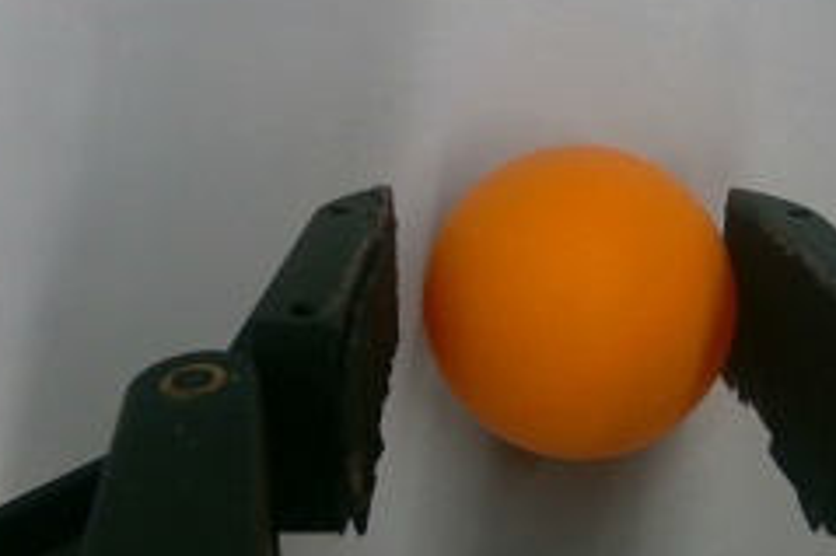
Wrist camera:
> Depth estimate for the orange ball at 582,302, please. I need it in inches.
3.0 inches or so.
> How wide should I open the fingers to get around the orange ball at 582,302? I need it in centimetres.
Close to 3.4 centimetres.
